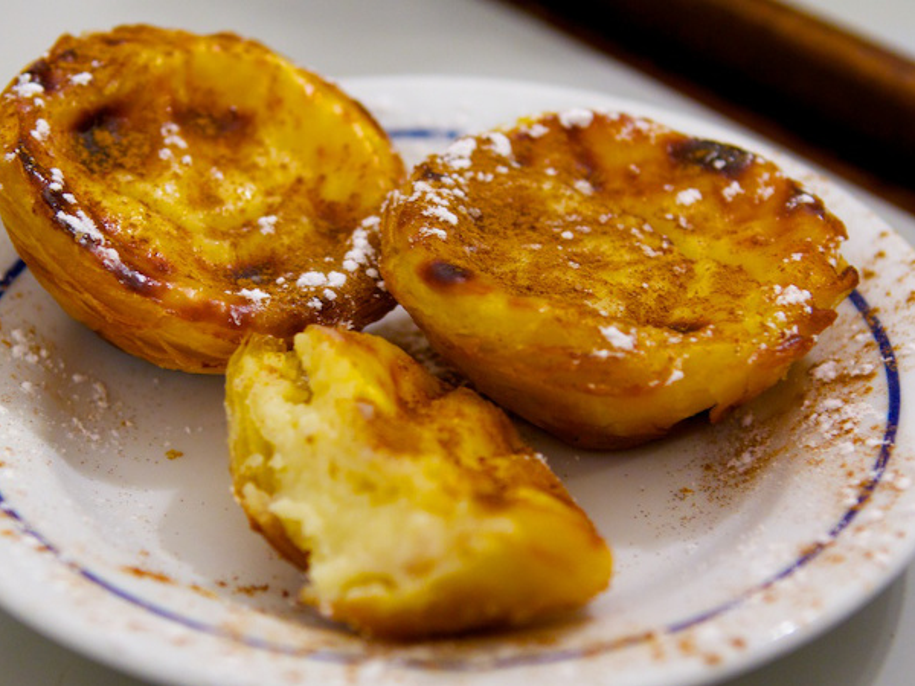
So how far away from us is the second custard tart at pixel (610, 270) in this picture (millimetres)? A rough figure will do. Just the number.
266

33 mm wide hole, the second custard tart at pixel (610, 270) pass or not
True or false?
False.

